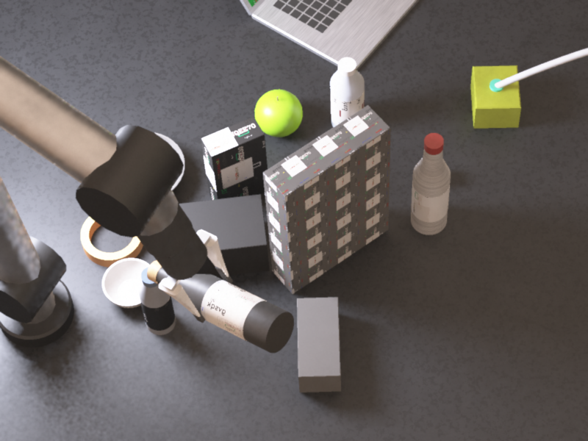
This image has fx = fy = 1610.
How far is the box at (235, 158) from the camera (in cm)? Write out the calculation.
Physical size: about 10.1 cm
Endpoints: (205, 163), (265, 154)
Size in the image = sqrt((265 - 205)^2 + (163 - 154)^2) = 61 px
Distance from the camera = focal length * physical size / size in the image = 1610 * 10.1 / 61 = 266.6 cm
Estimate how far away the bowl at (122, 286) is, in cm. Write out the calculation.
Physical size: about 7.8 cm
Endpoints: (118, 305), (129, 258)
Size in the image = sqrt((129 - 118)^2 + (305 - 258)^2) = 48 px
Distance from the camera = focal length * physical size / size in the image = 1610 * 7.8 / 48 = 261.6 cm
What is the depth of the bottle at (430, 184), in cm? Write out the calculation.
Physical size: about 5.8 cm
Endpoints: (412, 183), (449, 185)
Size in the image = sqrt((449 - 412)^2 + (185 - 183)^2) = 37 px
Distance from the camera = focal length * physical size / size in the image = 1610 * 5.8 / 37 = 252.4 cm
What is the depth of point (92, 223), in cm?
267.4
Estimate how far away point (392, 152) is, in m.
2.755
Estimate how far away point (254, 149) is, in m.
2.603
